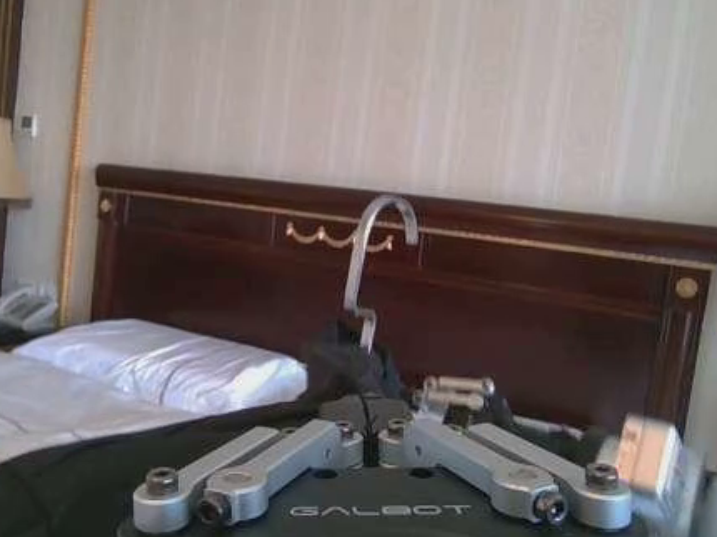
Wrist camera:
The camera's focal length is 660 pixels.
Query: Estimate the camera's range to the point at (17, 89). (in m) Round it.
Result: 2.58 meters
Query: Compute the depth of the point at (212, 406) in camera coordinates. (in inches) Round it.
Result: 65 inches
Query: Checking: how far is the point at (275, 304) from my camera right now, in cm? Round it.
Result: 203 centimeters
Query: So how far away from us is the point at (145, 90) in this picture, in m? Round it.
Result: 2.29 meters
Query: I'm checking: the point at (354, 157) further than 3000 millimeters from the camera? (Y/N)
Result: N
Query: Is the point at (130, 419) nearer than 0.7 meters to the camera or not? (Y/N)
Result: N
